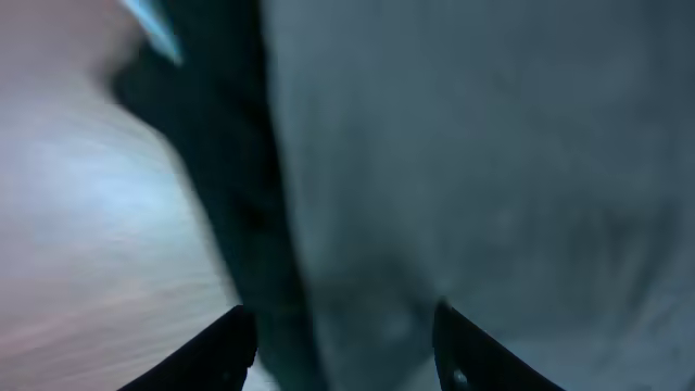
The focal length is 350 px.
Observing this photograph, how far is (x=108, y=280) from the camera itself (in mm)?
162

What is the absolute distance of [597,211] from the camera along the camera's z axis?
0.135 meters

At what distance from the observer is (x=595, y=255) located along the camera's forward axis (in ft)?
0.449

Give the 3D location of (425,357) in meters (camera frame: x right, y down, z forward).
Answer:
(0.035, 0.071, 0.152)

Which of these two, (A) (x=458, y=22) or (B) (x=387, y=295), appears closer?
(A) (x=458, y=22)

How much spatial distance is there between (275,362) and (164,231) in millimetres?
77

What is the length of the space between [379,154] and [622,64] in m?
0.092

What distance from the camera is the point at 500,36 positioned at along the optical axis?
4.98 inches

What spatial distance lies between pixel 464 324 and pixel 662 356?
0.117m

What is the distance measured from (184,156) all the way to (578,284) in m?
0.168

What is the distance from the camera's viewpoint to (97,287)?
0.535ft

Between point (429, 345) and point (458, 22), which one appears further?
point (429, 345)

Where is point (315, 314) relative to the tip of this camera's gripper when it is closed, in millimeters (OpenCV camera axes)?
(-12, 18, 59)

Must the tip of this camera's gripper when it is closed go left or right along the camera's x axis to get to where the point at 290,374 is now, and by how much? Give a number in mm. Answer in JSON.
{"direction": "left", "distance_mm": 24}

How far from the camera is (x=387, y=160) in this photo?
0.139 m

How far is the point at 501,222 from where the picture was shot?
0.458ft

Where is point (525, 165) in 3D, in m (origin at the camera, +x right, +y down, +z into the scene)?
(0.070, -0.011, 0.135)

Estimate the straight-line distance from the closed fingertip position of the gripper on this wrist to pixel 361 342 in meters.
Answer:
0.067

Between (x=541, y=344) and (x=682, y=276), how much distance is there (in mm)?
57

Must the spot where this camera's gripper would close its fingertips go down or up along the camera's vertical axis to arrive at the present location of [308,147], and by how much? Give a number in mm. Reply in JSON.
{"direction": "up", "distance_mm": 54}

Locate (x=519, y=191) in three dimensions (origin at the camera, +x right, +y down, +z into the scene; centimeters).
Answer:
(6.8, -0.1, 13.7)

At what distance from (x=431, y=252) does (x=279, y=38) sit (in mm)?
103

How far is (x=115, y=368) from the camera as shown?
0.562 feet

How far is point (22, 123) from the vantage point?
0.152 meters
